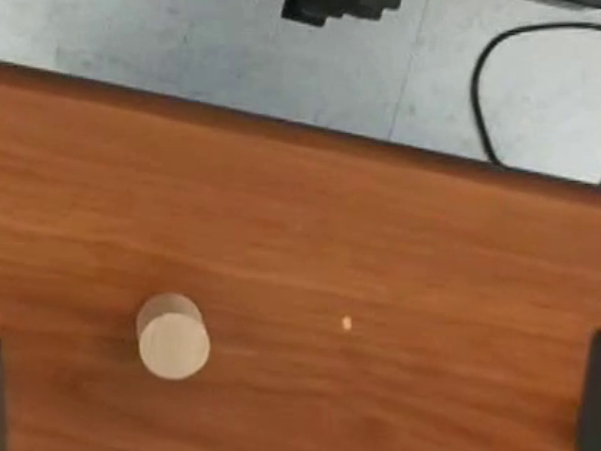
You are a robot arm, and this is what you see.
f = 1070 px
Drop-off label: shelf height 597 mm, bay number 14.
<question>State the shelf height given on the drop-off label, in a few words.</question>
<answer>597 mm</answer>
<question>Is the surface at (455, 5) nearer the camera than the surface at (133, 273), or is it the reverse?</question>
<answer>surface at (133, 273)</answer>
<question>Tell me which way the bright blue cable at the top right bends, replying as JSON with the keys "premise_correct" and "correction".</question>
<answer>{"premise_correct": false, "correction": "The cable at the top right is black, not bright blue."}</answer>
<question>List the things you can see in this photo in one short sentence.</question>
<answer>A pale cylinder and a tiny light speck on a brown wood-grain table, with a black cable and a dark object beyond its edge on a grey floor, and dark gripper parts at the sides.</answer>
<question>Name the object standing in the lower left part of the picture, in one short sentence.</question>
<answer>It is a pale, plain cylinder.</answer>
